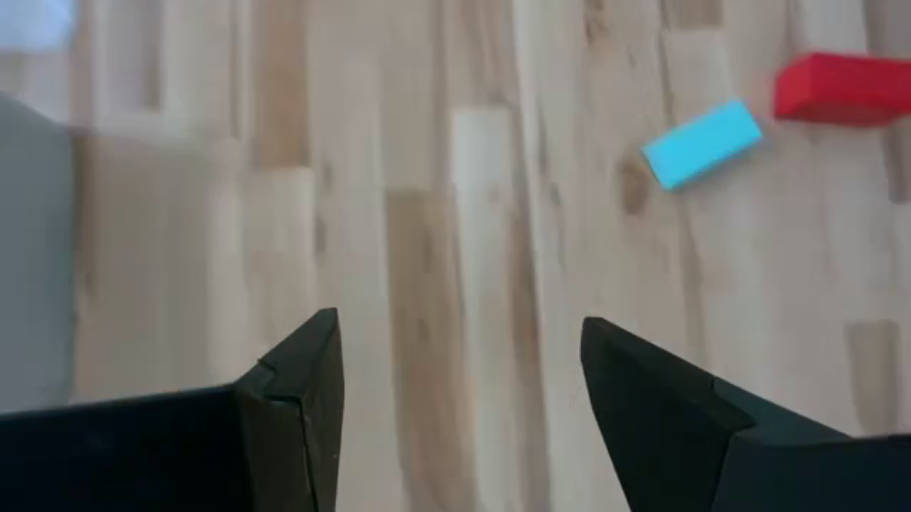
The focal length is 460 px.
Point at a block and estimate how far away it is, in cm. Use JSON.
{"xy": [706, 141], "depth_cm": 26.4}
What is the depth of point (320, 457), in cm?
7.3
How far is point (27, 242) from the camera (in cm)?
24.2
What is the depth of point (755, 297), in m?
0.271
